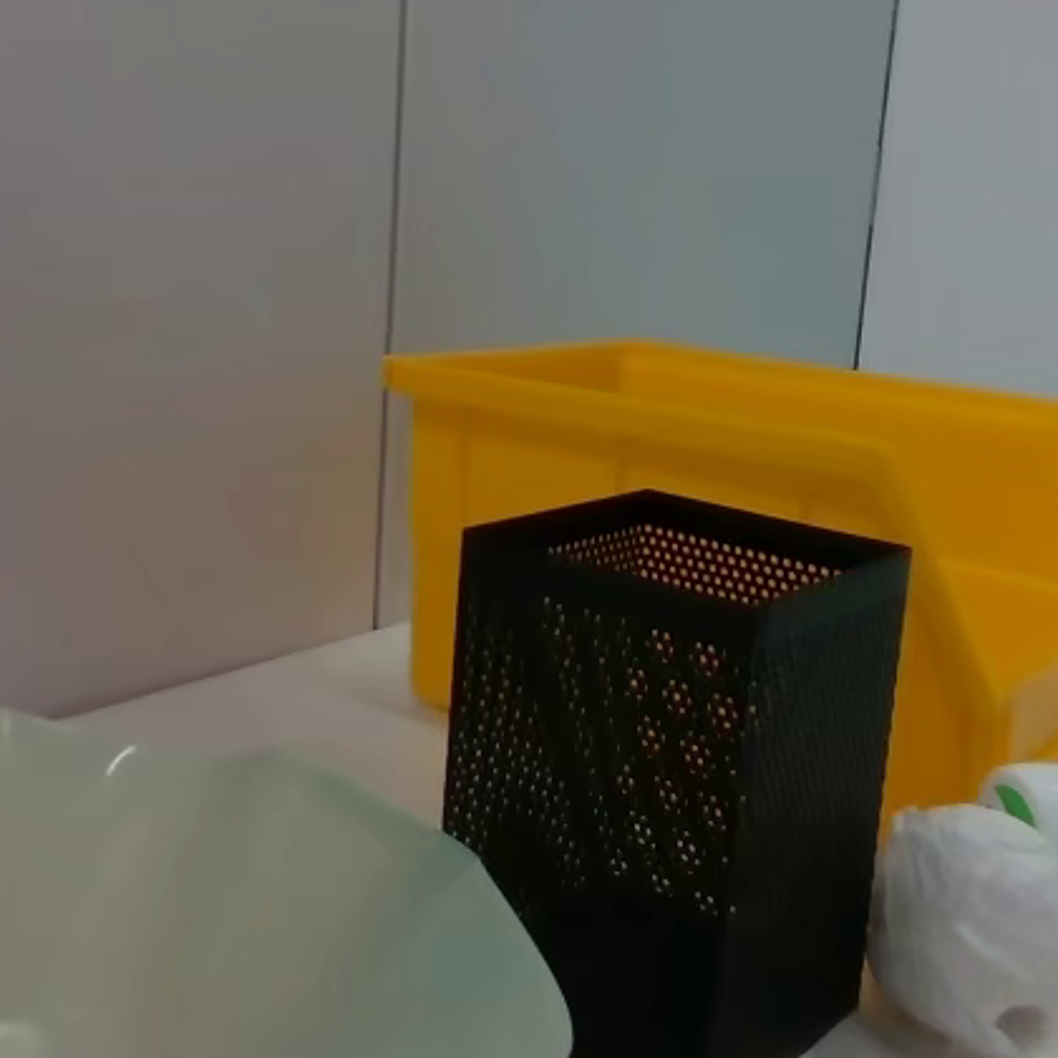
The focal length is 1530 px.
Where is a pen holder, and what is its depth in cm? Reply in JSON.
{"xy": [671, 784], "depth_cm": 29.5}
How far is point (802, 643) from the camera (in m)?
0.29
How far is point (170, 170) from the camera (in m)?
0.49
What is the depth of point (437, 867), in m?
0.30
